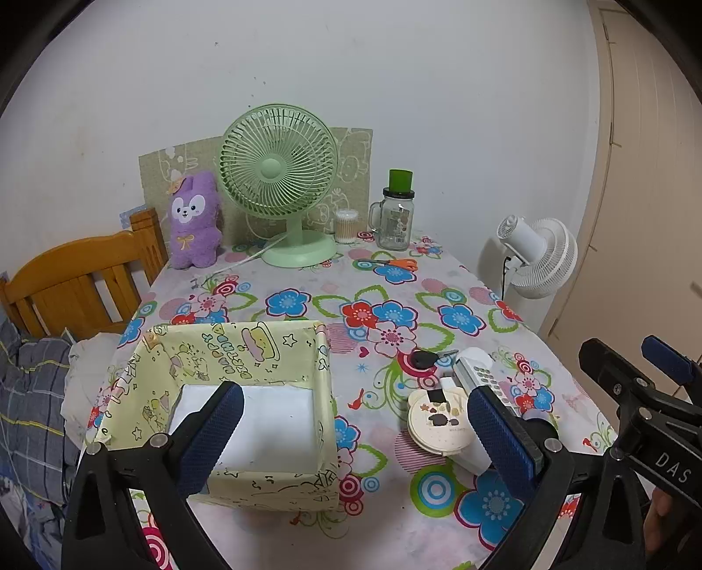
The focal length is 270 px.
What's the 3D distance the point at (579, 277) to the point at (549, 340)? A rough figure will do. 16in
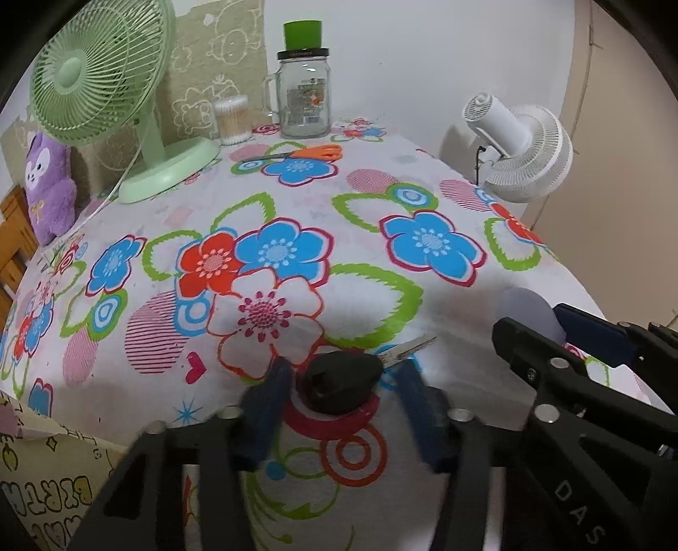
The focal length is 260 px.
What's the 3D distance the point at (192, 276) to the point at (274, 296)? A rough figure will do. 3in
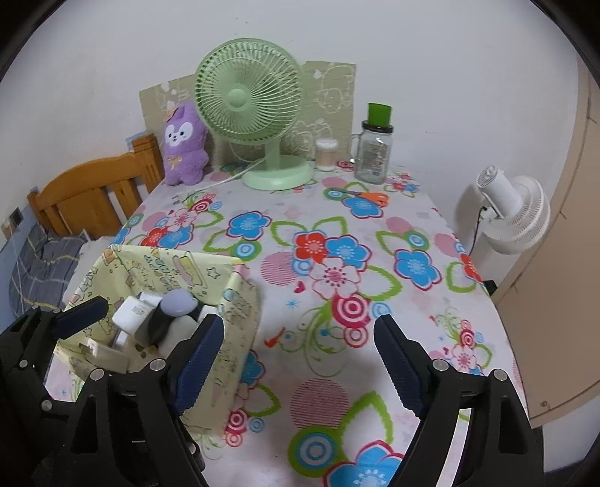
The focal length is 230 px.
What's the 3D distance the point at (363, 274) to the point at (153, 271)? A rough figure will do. 11in
